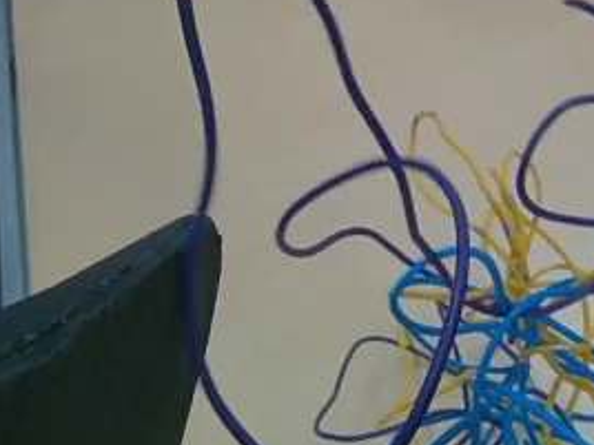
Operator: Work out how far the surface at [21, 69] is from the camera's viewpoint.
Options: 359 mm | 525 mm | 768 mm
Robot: 525 mm
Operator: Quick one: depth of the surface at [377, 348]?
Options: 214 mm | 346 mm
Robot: 346 mm
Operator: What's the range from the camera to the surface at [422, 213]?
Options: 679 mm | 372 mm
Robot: 372 mm
